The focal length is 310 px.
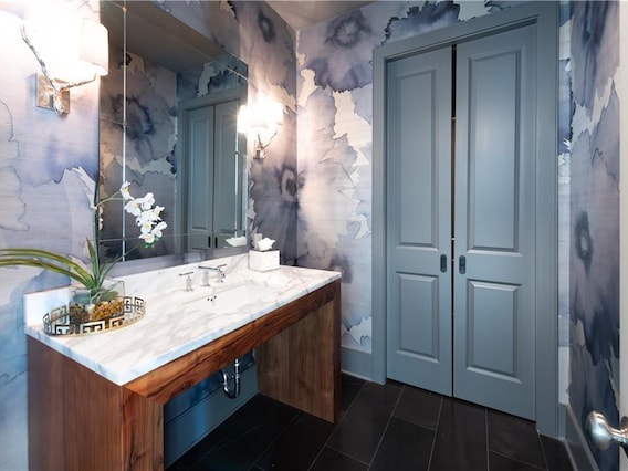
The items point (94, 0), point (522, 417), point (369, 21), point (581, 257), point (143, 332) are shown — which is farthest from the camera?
point (369, 21)

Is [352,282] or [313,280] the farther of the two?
[352,282]

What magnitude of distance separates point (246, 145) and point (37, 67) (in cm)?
106

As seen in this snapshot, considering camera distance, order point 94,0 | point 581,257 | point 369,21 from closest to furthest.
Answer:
point 94,0 → point 581,257 → point 369,21

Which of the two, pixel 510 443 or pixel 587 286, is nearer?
pixel 587 286

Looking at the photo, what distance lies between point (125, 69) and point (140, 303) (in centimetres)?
100

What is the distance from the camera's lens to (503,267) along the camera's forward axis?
1.90 m

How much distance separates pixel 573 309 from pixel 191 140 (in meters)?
2.19

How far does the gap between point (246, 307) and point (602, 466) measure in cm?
154

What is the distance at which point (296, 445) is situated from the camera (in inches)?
65.7

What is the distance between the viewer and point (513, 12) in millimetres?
1763

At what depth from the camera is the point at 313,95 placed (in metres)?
2.45

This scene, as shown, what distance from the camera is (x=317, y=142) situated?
2.43m

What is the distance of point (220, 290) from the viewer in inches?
64.6

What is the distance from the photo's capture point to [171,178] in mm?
1535

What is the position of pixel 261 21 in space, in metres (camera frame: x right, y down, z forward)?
(-0.36, -1.47, 2.13)

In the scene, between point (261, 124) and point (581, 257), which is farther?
point (261, 124)

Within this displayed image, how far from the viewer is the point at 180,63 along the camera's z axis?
1559 millimetres

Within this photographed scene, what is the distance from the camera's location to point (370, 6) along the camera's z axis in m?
2.20

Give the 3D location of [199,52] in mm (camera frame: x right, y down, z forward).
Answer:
(-610, -977, 1656)

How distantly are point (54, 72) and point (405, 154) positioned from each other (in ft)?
6.24

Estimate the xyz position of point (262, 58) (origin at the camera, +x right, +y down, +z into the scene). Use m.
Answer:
(-0.35, -1.23, 2.15)

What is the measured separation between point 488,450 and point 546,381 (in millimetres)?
512
